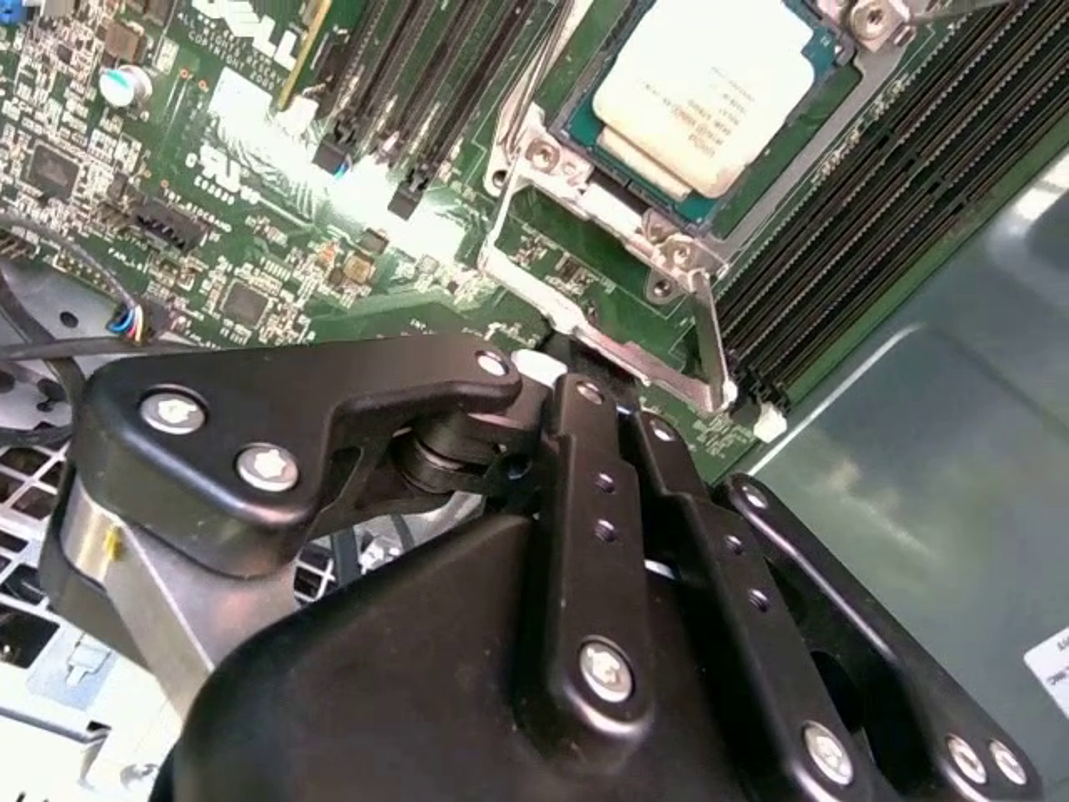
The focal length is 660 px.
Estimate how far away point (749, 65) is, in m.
0.16
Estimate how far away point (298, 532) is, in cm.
7.2
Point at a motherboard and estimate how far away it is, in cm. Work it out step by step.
Pixel: (699, 187)
Endpoints: (70, 239), (964, 239)
Apparent size = 964 - 70 = 894 px
Actual size ≈ 25.7 cm
Depth = focal length * actual size / apparent size = 660 * 25.7 / 894 = 19.0 cm
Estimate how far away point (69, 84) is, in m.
0.17
